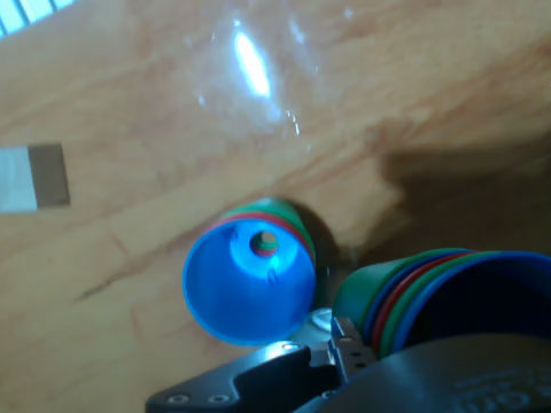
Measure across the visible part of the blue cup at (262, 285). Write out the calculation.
Physical size ≈ 8.0 cm
Edge pixels: (185, 266), (312, 298)
Size in pixels = sqrt((312 - 185)^2 + (298 - 266)^2) = 131 px
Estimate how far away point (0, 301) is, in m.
0.46
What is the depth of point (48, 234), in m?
0.45
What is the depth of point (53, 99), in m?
0.42
